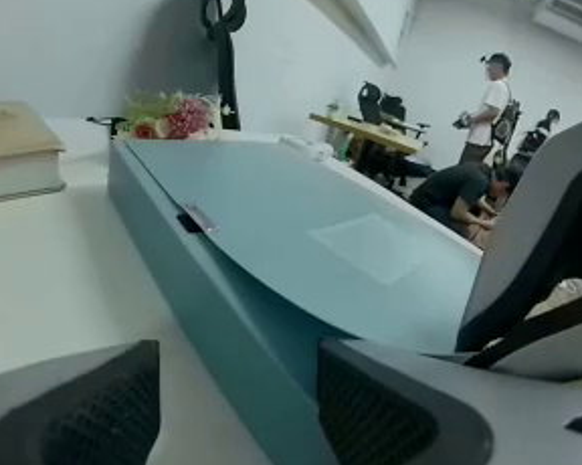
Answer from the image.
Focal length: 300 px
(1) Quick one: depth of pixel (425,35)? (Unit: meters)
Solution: 4.200 meters
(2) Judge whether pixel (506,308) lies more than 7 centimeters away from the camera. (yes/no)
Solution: Yes
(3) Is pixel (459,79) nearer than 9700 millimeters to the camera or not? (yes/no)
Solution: Yes
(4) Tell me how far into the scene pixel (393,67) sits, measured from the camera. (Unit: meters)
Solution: 4.410 meters
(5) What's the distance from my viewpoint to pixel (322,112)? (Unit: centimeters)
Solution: 243.7 centimeters
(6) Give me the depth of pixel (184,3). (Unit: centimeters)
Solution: 73.4 centimeters
